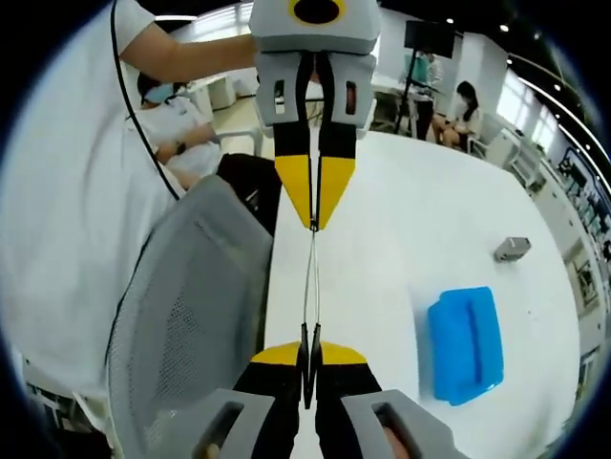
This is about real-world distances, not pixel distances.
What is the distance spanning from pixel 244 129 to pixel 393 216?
834 mm

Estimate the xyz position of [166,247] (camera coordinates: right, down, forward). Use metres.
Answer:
(-0.168, 0.002, 0.197)

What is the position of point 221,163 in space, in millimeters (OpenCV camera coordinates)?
(-384, -363, 779)

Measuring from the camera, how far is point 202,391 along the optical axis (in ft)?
0.613

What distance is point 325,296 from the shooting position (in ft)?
0.957

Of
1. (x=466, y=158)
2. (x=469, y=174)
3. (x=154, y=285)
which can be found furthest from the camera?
(x=466, y=158)

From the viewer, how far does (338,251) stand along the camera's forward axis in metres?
0.337

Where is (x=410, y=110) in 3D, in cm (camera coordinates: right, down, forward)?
(112.6, -147.8, 163.8)

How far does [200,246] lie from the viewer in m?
0.248

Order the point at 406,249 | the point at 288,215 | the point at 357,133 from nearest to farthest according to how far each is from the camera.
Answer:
the point at 357,133, the point at 406,249, the point at 288,215

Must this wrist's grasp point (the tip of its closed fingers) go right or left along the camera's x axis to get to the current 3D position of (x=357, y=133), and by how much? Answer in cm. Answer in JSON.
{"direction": "right", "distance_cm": 2.6}

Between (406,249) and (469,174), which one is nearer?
(406,249)

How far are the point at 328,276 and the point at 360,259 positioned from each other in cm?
6.3

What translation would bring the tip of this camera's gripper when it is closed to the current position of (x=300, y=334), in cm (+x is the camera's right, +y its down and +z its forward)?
(-1.5, 6.1, 13.5)

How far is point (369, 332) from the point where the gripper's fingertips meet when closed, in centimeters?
17.0

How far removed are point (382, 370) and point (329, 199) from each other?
245 mm

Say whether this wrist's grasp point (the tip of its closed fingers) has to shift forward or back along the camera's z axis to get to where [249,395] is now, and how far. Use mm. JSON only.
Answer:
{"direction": "back", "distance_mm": 75}

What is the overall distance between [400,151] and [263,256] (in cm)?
53.2

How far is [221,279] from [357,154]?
18.60 inches

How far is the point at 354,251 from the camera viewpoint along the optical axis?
0.336 m

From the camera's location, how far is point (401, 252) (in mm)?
334

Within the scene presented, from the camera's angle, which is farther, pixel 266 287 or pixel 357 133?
pixel 266 287

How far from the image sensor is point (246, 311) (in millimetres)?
298

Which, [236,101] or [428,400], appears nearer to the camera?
[428,400]

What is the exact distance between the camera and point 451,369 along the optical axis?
177 mm

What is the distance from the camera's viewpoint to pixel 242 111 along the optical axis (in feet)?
9.728

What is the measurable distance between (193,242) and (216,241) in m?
0.039
